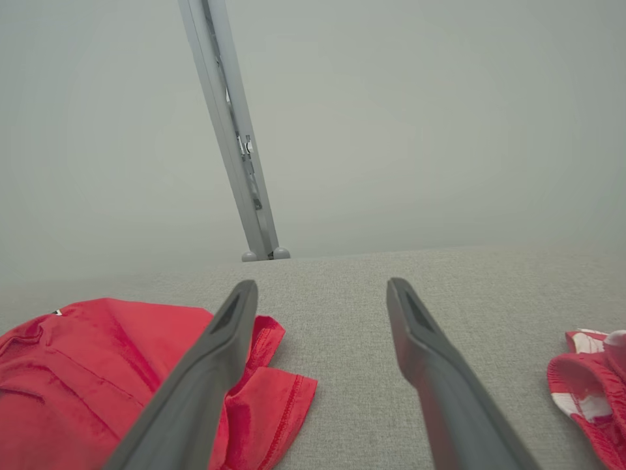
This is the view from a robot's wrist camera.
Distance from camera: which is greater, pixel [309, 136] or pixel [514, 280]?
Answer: pixel [309, 136]
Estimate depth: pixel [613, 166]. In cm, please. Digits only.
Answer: 60.0
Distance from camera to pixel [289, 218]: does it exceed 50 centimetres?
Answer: yes
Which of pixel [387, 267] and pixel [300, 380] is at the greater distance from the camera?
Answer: pixel [387, 267]
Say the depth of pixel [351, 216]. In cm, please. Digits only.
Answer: 72.2
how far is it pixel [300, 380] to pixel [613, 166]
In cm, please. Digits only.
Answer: 72.9
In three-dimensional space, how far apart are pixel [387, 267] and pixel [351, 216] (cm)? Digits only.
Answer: 32.3
